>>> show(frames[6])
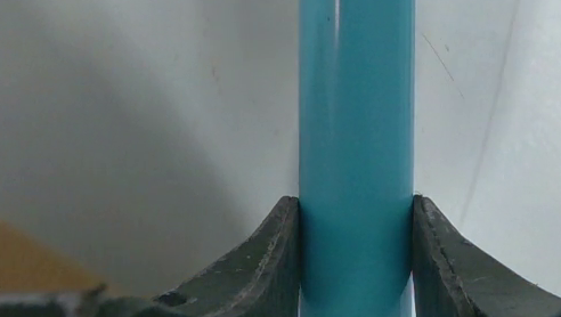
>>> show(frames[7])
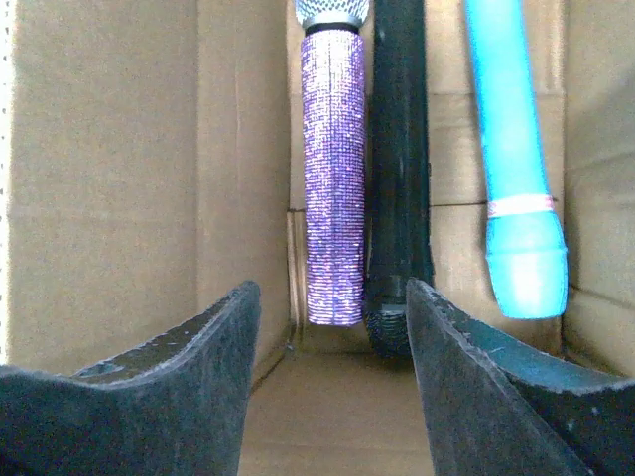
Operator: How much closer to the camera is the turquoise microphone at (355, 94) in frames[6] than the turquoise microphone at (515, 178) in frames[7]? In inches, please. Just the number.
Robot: 5
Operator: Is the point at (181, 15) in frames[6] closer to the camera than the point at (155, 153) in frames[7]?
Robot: No
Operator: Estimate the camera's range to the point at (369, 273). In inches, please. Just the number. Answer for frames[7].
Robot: 10
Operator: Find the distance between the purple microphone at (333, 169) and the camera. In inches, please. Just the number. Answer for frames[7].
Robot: 10
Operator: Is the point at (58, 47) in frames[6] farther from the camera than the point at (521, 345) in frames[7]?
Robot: Yes
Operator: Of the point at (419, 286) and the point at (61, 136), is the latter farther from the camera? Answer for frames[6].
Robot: Yes
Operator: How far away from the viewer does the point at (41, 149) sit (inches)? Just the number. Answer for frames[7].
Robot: 5
